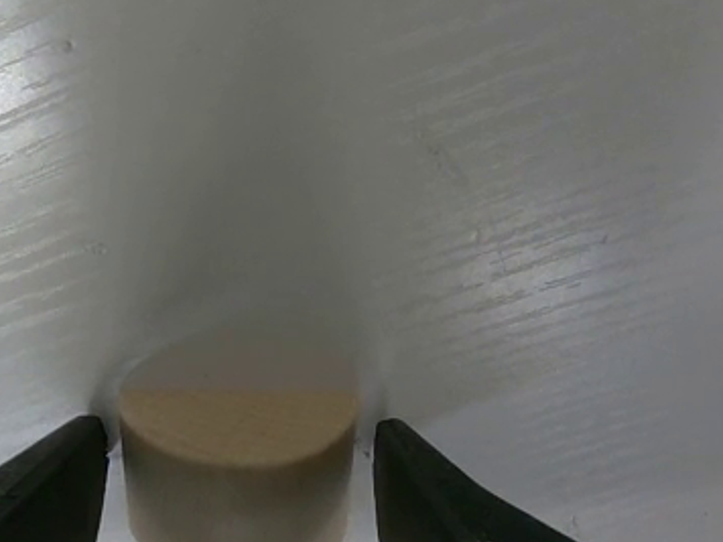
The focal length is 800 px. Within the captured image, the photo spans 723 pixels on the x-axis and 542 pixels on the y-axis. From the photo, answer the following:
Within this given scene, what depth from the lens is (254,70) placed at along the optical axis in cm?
12.2

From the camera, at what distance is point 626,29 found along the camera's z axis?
0.418 ft

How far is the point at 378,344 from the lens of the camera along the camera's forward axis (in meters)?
0.144

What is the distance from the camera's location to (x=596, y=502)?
165 mm

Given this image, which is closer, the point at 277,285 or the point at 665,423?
the point at 277,285

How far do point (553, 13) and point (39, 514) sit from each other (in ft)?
0.339

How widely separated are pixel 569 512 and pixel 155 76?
0.383ft

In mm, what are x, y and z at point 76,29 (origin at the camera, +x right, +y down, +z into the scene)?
(-42, -36, 116)

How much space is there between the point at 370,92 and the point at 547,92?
2.7 cm

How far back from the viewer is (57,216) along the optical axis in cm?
12.6

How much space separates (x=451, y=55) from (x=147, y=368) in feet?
0.240

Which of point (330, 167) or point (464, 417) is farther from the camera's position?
point (464, 417)

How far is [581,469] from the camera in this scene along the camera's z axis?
6.34 inches

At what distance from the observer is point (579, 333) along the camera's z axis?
148 mm

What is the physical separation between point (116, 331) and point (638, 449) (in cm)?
10.3

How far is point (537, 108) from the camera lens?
130 mm

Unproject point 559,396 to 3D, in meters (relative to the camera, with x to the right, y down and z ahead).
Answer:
(0.037, 0.024, 0.153)

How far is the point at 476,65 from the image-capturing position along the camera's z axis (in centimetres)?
12.6

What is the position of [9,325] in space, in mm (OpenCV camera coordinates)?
(-61, 9, 133)

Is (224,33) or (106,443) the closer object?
(224,33)
